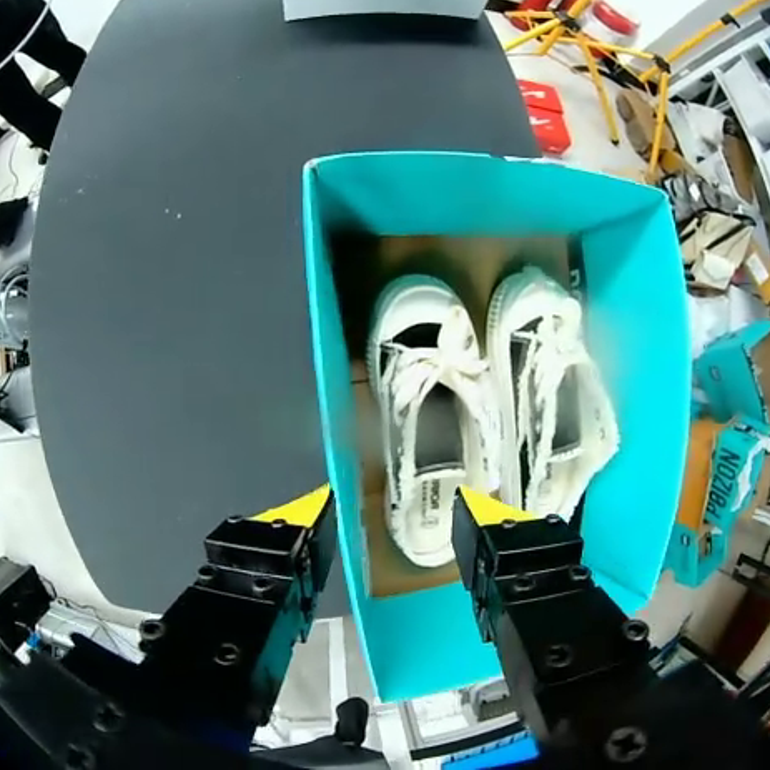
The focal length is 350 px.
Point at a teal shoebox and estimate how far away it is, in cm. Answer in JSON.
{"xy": [423, 646], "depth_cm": 25.9}
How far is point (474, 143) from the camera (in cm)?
33.8
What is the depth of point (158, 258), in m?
0.289
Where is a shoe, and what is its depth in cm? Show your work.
Pixel: (431, 380)
Opposite edges: (383, 426), (494, 412)
Span in the image = √((494 - 383)² + (426 - 412)²) = 112 px
Real span ≈ 8.4 cm
Depth = focal length × real span / span in the image = 350 × 8.4 / 112 = 26.2 cm
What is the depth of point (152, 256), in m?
0.287
